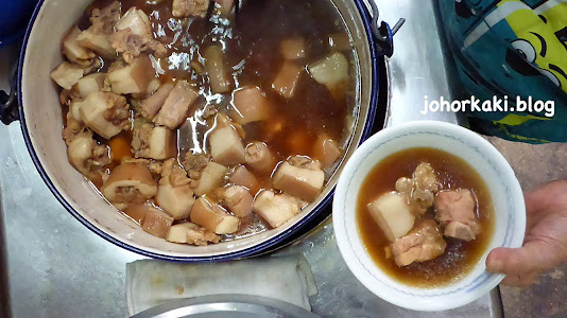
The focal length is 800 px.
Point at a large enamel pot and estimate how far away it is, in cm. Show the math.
Location: (71, 7)
Opposite edges: (20, 116), (367, 11)
Apparent size = sqrt((367 - 20)**2 + (116 - 11)**2) = 363 px
Real size ~ 36.4 cm
Distance from the camera = focal length * real size / apparent size = 800 * 36.4 / 363 = 80.2 cm
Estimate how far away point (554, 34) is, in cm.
69.3
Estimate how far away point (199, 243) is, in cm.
79.4
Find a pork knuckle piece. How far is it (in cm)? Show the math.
Location: (175, 192)
Opposite edges: (170, 159), (178, 218)
Apparent size = sqrt((178 - 170)**2 + (218 - 159)**2) = 60 px
Real size ~ 6.1 cm
Distance from the camera = focal length * real size / apparent size = 800 * 6.1 / 60 = 81.3 cm
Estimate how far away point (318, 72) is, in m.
0.828
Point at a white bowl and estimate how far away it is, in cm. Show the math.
Location: (486, 172)
Opposite edges: (365, 286), (486, 142)
Apparent size = sqrt((486 - 365)**2 + (286 - 142)**2) = 188 px
Real size ~ 16.1 cm
Distance from the camera = focal length * real size / apparent size = 800 * 16.1 / 188 = 68.5 cm
